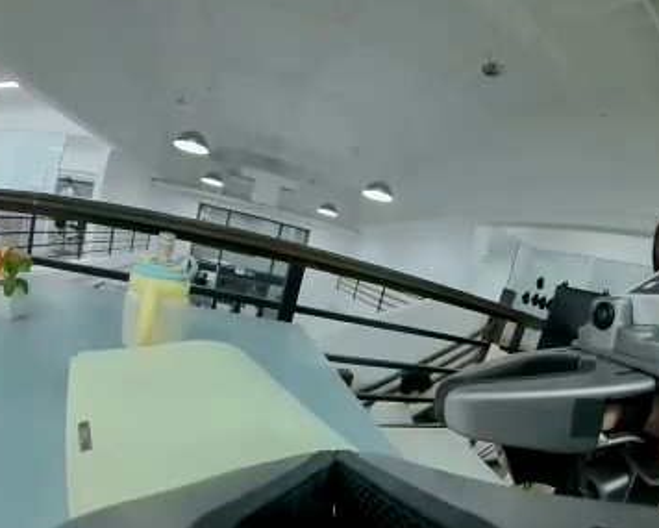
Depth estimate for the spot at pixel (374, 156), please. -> about 4.95 m
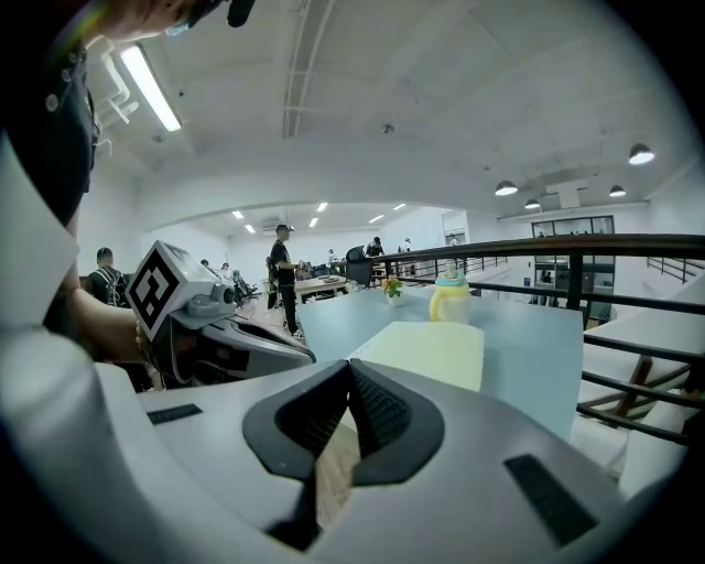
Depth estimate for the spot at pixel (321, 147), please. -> about 2.51 m
